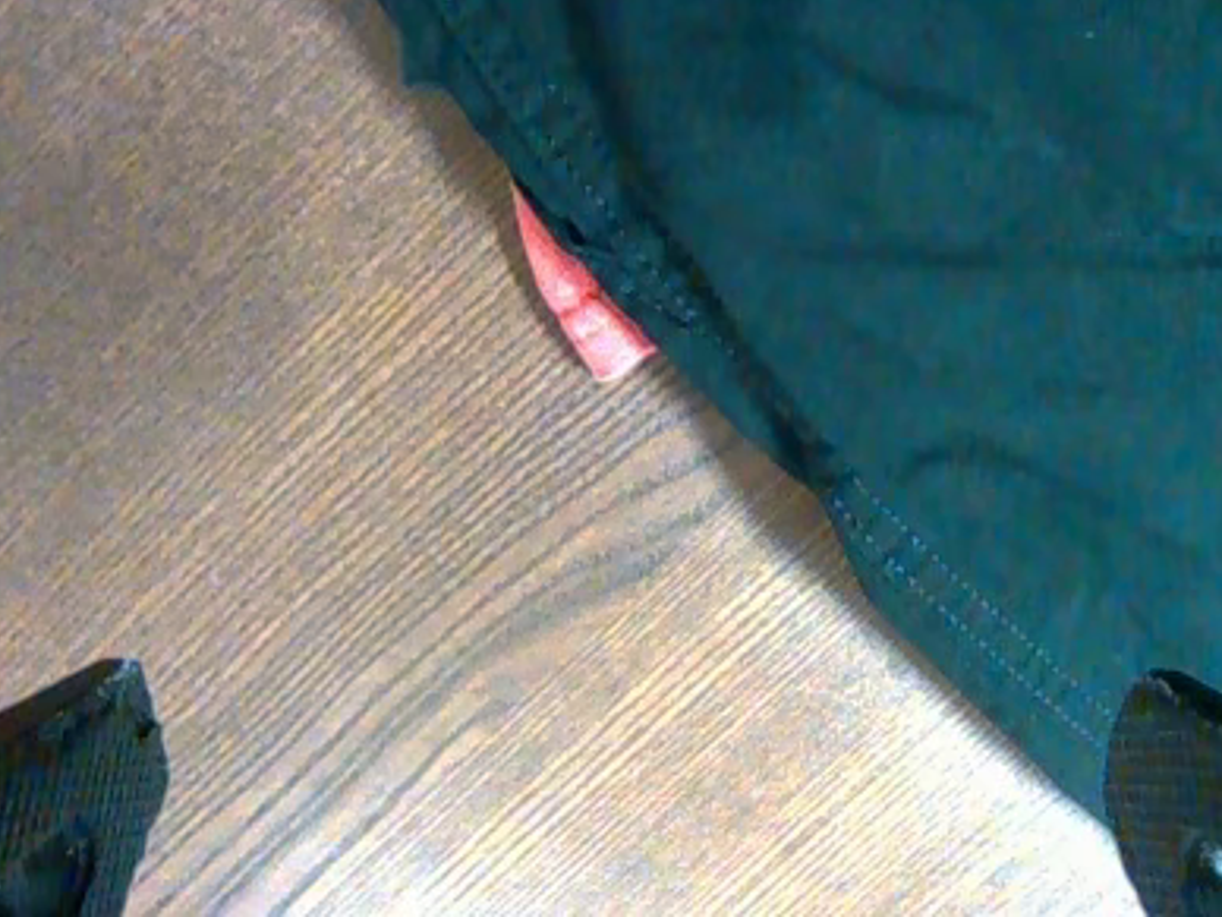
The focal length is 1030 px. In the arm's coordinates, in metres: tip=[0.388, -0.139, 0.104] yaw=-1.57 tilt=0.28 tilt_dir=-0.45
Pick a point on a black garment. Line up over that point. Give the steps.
Black garment: at (1066, 111)
Where the gripper would land: (566, 419)
Error right in the image ≈ 0.100 m
Error up in the image ≈ 0.061 m
Image right, in the arm's axes = (cos(yaw), sin(yaw)) = (cos(-1.57), sin(-1.57)) = (0.001, -1.000)
Image up, in the arm's axes = (-sin(yaw), cos(yaw)) = (1.000, 0.001)
Move = error right × image right + error up × image up = 0.100 × (0.001, -1.000) + 0.061 × (1.000, 0.001) = (0.061, -0.100) m
New position = tip + move = (0.388, -0.139) + (0.061, -0.100) = (0.449, -0.239) m
Distance to move = √(0.061² + (-0.100)²) = 0.117 m
Lined up already (within 0.02 m)? 0.117 ≥ 0.02, so no
